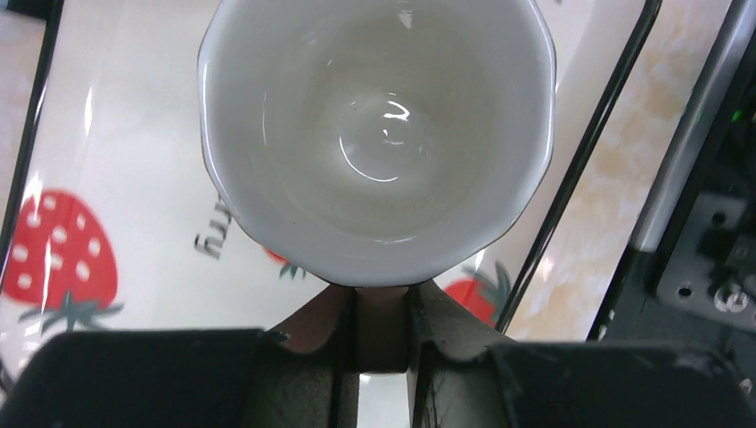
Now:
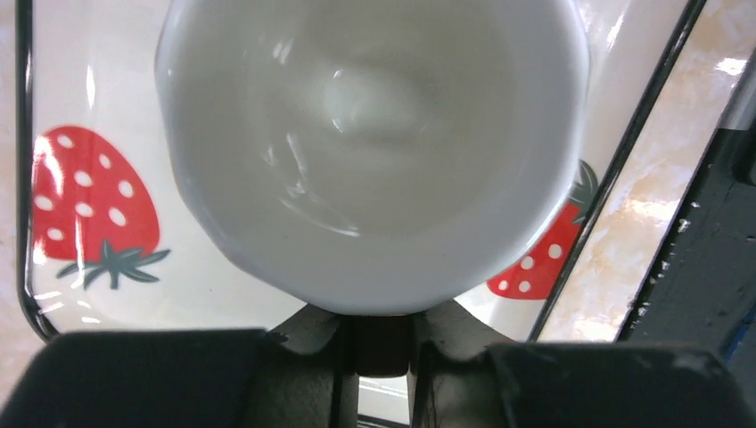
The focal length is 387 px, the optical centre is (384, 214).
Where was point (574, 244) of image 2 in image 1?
hidden
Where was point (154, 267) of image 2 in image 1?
[107, 320]
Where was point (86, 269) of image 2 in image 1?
[45, 317]
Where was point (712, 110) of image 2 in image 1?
[622, 228]
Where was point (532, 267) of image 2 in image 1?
hidden
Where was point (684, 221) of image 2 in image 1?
[604, 328]
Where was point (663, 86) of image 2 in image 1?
[575, 204]
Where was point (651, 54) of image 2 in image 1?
[560, 176]
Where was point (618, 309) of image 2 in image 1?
hidden
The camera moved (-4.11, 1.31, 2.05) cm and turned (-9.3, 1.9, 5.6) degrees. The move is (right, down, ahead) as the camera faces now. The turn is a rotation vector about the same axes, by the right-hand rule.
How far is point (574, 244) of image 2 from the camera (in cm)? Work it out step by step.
Match in image 1: hidden, so can't triangulate
Estimated depth ≈ 19.5 cm
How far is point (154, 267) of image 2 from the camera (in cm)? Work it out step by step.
Match in image 1: (107, 320)
Lens distortion: small
Without the rotation = (107, 320) rotated by (9.3, -1.9, -5.6) degrees = (106, 283)
Disparity in x = 106 - 154 = -48 px
Pixels from centre = 106 - 384 = -278 px
Depth = (focal length × move right - pixels from centre × move ahead) / disparity = (387 × (-4.11) - (-278) × 2.05) / (-48) = (-1590.57 - (-569.9)) / (-48) = -1020.67 / (-48) = 21.3 cm
